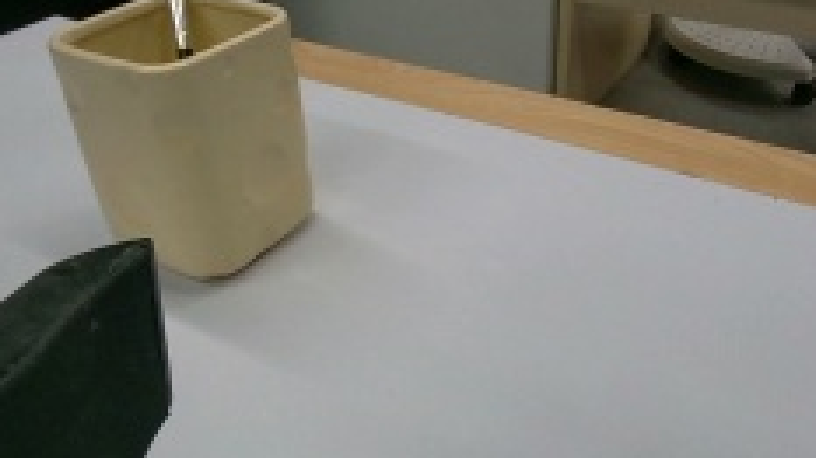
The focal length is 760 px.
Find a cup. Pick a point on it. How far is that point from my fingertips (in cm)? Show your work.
Where the fingertips would meet: at (507, 264), depth ≈ 11.2 cm
Cup: at (187, 124), depth ≈ 30.0 cm
Ahead = object depth - fingertip depth = 30.0 - 11.2 = 18.8 cm
Right of the fingertips ≈ -11.1 cm
Down from the fingertips ≈ -4.4 cm
Distance = sqrt(ahead^2 + right^2 + down^2) = sqrt(18.8^2 + (-11.1)^2 + (-4.4)^2) = 22.3 cm
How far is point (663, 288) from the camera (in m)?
0.340
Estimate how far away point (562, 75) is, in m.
1.607
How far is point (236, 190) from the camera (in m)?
0.328
